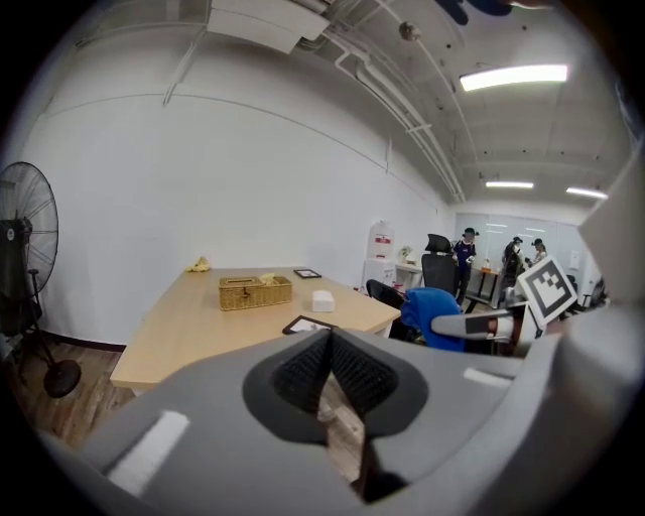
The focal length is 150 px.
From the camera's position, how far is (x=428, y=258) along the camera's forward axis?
1.21 meters

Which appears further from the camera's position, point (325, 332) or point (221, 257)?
point (221, 257)

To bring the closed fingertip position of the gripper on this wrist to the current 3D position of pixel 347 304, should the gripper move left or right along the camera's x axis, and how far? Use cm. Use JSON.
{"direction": "right", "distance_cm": 9.9}

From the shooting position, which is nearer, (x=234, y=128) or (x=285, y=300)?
(x=285, y=300)

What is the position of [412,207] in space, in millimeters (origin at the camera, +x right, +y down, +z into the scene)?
(1679, -952, 2575)

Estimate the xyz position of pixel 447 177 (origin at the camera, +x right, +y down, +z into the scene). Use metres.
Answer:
(2.851, -1.832, 2.694)

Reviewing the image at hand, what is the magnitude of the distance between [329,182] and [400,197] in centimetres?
148.4

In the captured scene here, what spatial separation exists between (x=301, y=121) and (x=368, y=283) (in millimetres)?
1652

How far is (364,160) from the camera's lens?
1.72 metres

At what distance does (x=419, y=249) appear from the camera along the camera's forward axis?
2.93 metres

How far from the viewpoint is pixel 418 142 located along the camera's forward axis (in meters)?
1.86

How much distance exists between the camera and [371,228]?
6.239ft

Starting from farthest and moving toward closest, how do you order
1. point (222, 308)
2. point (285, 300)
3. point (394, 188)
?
point (394, 188) → point (285, 300) → point (222, 308)

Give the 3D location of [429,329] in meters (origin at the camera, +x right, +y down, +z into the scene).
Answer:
(0.146, 0.100, 0.174)

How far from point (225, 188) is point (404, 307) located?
1.30 meters

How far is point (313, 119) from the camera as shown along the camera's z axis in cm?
125.4

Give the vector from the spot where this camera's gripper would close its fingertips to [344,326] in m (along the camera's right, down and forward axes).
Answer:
(0.062, 0.191, 0.396)

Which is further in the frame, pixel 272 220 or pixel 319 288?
pixel 272 220

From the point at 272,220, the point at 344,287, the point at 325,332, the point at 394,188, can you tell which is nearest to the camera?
the point at 325,332

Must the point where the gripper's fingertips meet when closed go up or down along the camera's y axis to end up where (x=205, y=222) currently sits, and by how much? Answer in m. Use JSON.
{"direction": "up", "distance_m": 0.308}

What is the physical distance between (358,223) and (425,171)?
273.4 centimetres

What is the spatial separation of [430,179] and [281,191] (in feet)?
12.44

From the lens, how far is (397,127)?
6.881 ft

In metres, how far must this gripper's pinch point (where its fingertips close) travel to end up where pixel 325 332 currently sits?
0.009

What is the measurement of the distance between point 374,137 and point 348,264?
1.86 meters

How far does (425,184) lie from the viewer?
114.25 inches

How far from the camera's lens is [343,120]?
145.6 cm
